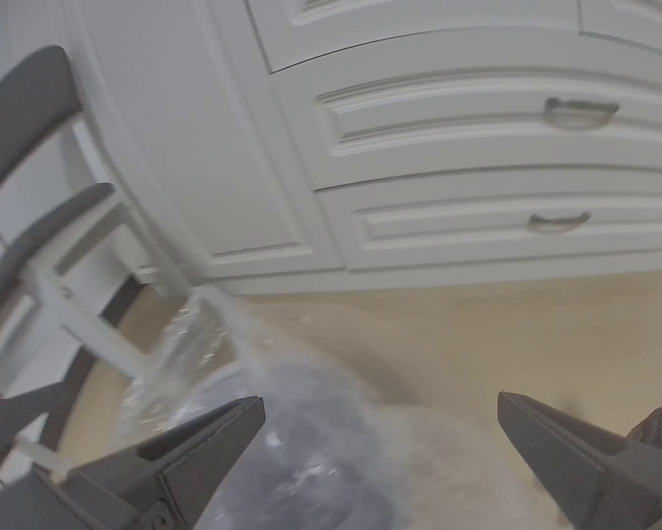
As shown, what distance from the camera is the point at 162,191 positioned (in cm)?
49.3

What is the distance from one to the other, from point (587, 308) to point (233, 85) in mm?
711

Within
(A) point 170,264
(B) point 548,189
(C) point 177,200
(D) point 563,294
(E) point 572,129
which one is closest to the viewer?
(E) point 572,129

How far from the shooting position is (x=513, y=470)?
21.9cm

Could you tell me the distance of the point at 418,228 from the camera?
402mm

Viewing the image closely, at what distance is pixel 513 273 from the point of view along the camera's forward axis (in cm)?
41.8

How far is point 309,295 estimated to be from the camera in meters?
0.615

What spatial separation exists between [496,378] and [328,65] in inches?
19.98

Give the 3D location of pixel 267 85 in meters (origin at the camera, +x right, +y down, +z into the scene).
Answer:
(-0.094, -0.243, 0.304)

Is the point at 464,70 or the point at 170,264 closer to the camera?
the point at 464,70

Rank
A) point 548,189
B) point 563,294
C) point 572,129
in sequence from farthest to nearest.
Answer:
point 563,294, point 548,189, point 572,129

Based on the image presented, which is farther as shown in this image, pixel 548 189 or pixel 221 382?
pixel 548 189

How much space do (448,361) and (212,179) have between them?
1.734 ft

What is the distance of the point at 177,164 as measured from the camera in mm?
435

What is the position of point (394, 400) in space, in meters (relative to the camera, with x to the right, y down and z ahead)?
(0.098, 0.220, 0.368)

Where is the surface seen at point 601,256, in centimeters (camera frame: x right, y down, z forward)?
(51.8, -2.4, 31.8)

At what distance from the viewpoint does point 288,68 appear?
0.917ft

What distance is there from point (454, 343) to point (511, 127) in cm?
35.4

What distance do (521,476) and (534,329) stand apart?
0.249 meters

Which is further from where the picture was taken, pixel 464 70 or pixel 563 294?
pixel 563 294

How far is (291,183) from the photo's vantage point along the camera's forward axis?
0.406 m

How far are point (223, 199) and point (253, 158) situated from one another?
0.396 ft

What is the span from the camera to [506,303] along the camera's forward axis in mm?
407
